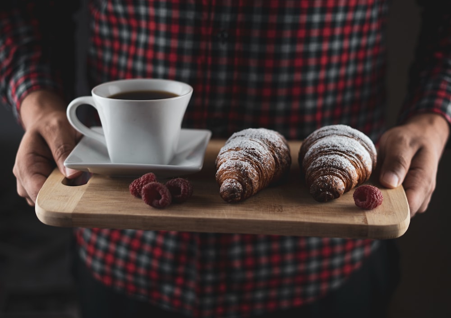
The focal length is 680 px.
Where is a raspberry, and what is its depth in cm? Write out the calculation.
Position in the image: (156, 195)
Edges: (142, 188), (170, 202)
Size in pixels = √((170 − 142)² + (202 − 188)²) = 31 px
Physical size ≈ 2.9 cm
Depth = focal length × physical size ÷ size in pixels = 680 × 2.9 ÷ 31 = 63.6 cm
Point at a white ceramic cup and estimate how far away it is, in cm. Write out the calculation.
Position in the image: (136, 120)
Edges: (67, 117), (181, 121)
Size in pixels = √((181 − 67)² + (121 − 117)²) = 114 px
Physical size ≈ 11.6 cm
Depth = focal length × physical size ÷ size in pixels = 680 × 11.6 ÷ 114 = 69.2 cm
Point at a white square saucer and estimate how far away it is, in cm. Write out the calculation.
Position in the image: (176, 167)
Edges: (64, 162), (204, 152)
Size in pixels = √((204 − 64)² + (162 − 152)²) = 140 px
Physical size ≈ 14.6 cm
Depth = focal length × physical size ÷ size in pixels = 680 × 14.6 ÷ 140 = 70.9 cm
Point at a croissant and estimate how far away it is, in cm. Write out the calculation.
Position in the image: (336, 161)
Edges: (306, 183), (367, 136)
Size in pixels = √((367 − 306)² + (183 − 136)²) = 77 px
Physical size ≈ 7.7 cm
Depth = focal length × physical size ÷ size in pixels = 680 × 7.7 ÷ 77 = 68.0 cm
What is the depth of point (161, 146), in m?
0.70
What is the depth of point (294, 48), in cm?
84.5
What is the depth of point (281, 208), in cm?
64.2
